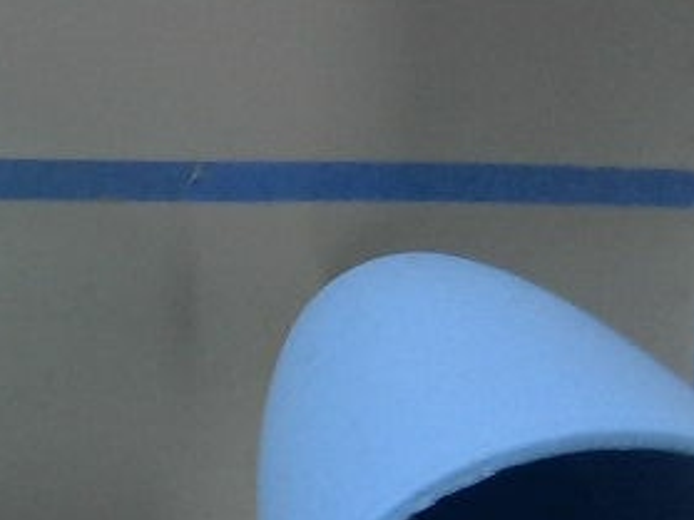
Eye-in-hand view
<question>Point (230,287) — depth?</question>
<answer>289 millimetres</answer>
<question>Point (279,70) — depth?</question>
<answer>289 millimetres</answer>
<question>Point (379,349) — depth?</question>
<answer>194 millimetres</answer>
